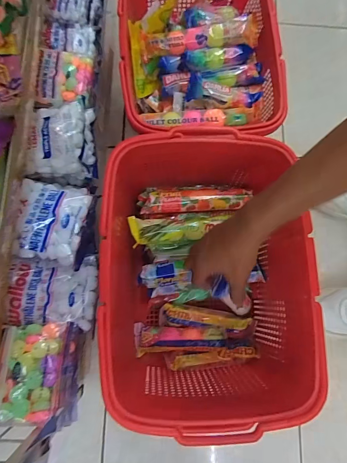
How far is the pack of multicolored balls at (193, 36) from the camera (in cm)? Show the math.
Endpoints: (141, 41), (258, 30)
Real size ≈ 22.3 cm
Size in the image = √((258 − 141)² + (41 − 30)²) = 118 px
Focal length ≈ 300 px
Distance = focal length × real size ÷ size in the image = 300 × 22.3 ÷ 118 = 56.7 cm
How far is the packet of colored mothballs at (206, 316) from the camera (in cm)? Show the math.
Endpoints: (160, 311), (250, 325)
Real size ≈ 17.2 cm
Size in the image = √((250 − 160)² + (325 − 311)²) = 91 px
Distance = focal length × real size ÷ size in the image = 300 × 17.2 ÷ 91 = 56.7 cm
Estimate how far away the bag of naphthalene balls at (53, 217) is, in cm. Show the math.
Endpoints: (56, 184), (44, 259)
Real size ≈ 10.9 cm
Size in the image = √((56 − 44)² + (259 − 184)²) = 76 px
Distance = focal length × real size ÷ size in the image = 300 × 10.9 ÷ 76 = 43.0 cm
